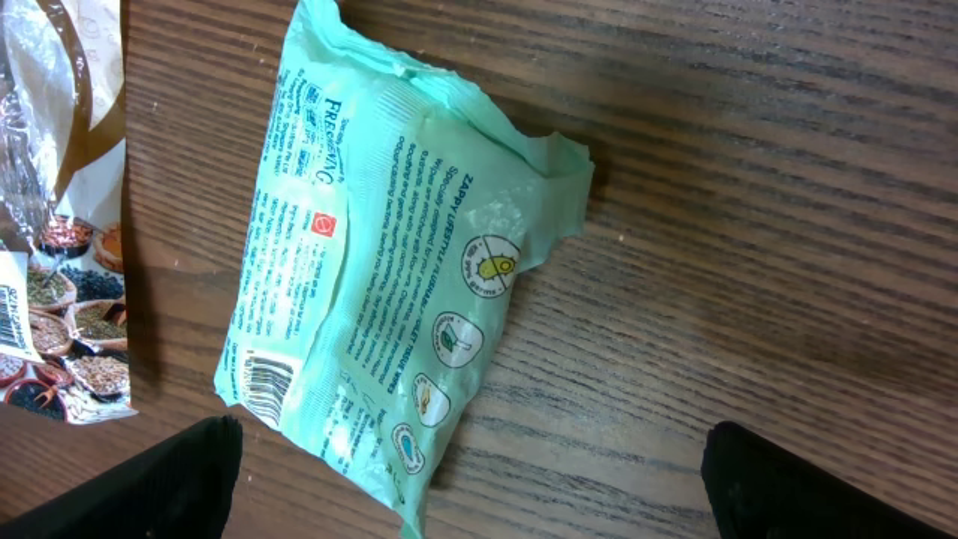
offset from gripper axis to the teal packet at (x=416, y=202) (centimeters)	1.1 left, then 4.3 up
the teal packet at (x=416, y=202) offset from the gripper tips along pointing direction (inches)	0.8
